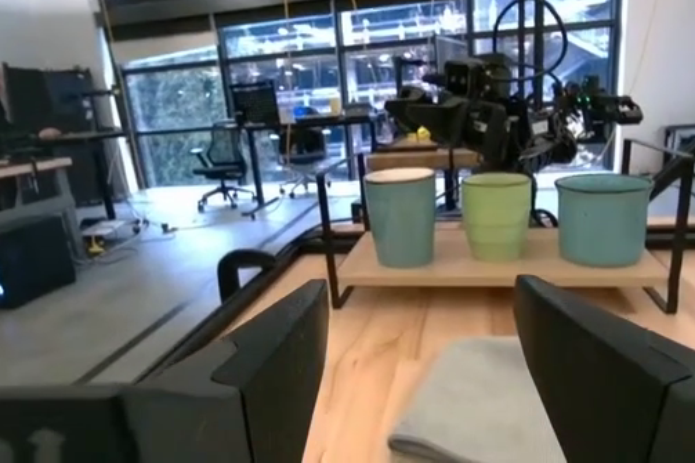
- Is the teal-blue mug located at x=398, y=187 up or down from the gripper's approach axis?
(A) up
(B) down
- B
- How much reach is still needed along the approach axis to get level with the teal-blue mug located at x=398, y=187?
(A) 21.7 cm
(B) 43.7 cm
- B
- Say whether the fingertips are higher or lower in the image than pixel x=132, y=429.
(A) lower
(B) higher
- B
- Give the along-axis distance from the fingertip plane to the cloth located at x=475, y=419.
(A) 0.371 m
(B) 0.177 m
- B
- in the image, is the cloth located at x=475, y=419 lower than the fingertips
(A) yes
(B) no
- A
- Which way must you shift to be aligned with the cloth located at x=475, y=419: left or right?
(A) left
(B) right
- B
